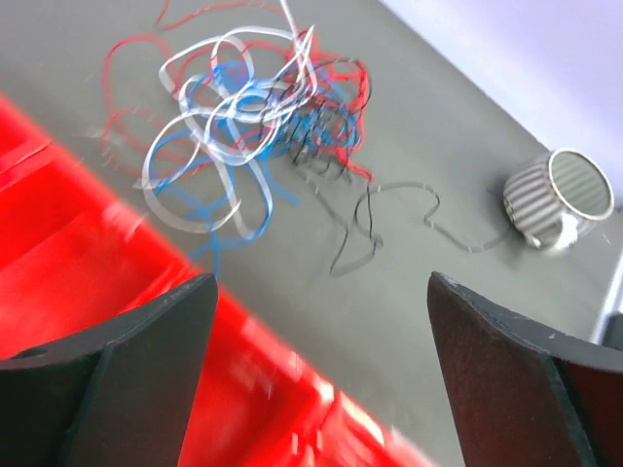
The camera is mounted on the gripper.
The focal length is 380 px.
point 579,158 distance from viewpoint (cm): 42.0
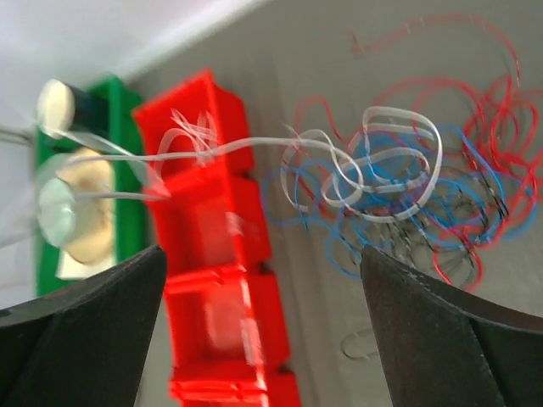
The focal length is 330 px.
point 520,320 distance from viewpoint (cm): 7.1
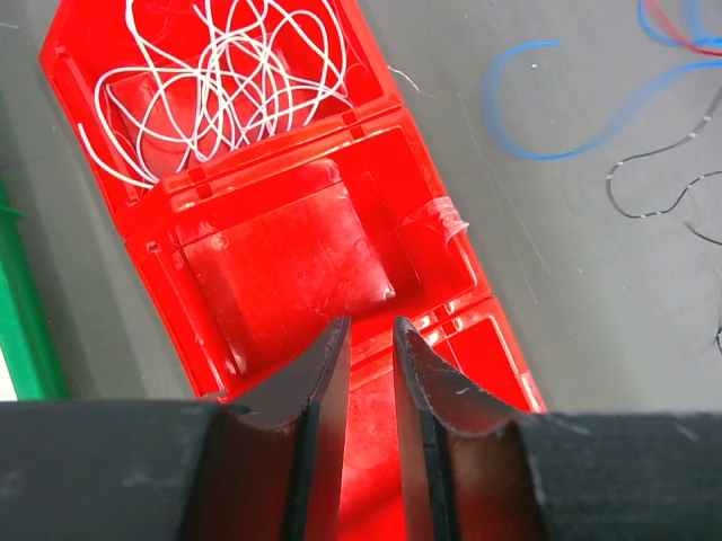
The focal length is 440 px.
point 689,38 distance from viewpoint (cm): 40.9
